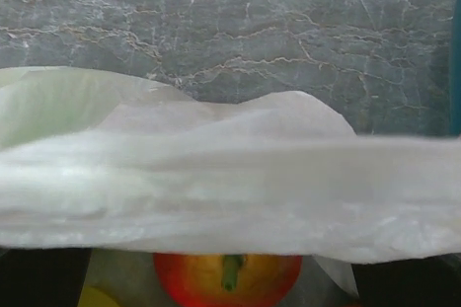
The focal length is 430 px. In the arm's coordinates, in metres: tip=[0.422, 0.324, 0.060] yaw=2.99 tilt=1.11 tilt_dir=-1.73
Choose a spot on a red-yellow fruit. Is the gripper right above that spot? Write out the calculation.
Red-yellow fruit: at (228, 283)
Where the gripper would land: (218, 192)
Offset right in the picture: about 0.003 m
Offset up in the picture: about -0.031 m
Picture right, in the arm's axes = (cos(yaw), sin(yaw)) = (cos(2.99), sin(2.99)) = (-0.989, 0.151)
Picture up, in the arm's axes = (-sin(yaw), cos(yaw)) = (-0.151, -0.989)
Move = offset right * picture right + offset up * picture up = 0.003 * (-0.989, 0.151) + (-0.031) * (-0.151, -0.989) = (0.002, 0.031) m
Goal = tip + move = (0.422, 0.324) + (0.002, 0.031) = (0.424, 0.355) m
Length of the move = sqrt(0.002^2 + 0.031^2) = 0.031 m
Lined up (within 0.02 m)? 0.031 >= 0.02, so no
